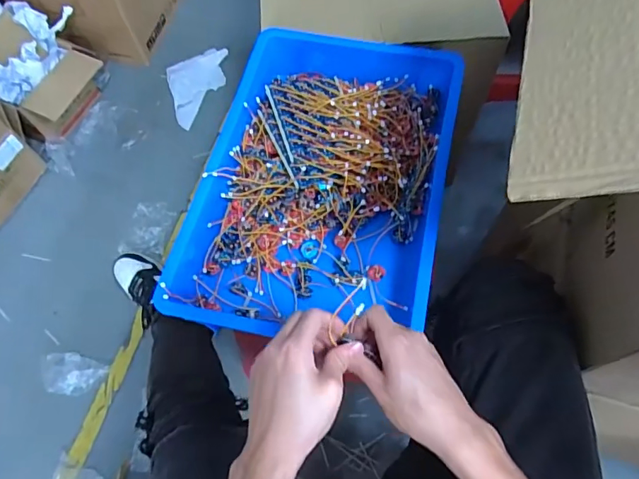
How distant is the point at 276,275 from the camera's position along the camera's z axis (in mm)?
600

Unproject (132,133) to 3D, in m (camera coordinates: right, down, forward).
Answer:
(-0.499, -0.284, 1.283)

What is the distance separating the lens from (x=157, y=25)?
1378 millimetres

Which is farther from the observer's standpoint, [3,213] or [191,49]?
[191,49]

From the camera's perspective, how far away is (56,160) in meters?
1.198

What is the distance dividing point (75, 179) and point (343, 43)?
0.847 metres

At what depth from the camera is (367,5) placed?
809 millimetres

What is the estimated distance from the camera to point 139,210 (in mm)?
1127

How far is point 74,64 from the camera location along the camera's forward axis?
3.824ft

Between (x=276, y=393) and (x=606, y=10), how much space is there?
336 mm

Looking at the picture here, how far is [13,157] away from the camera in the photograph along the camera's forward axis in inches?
44.30

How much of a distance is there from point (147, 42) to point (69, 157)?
39.9 cm

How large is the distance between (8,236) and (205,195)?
0.885 m

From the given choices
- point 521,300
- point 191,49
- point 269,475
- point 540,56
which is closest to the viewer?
point 540,56

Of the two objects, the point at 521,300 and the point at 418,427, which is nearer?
the point at 418,427

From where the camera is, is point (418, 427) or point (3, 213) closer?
point (418, 427)

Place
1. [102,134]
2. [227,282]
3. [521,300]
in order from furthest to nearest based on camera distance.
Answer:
[102,134] > [227,282] > [521,300]

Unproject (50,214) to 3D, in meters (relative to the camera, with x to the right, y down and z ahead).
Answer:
(-0.683, -0.064, 1.221)

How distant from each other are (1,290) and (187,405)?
28.95 inches

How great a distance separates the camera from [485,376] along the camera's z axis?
474 millimetres

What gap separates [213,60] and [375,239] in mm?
923

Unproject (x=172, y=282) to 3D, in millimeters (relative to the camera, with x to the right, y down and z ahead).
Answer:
(-165, 48, 540)

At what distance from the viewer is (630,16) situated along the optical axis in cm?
27.2
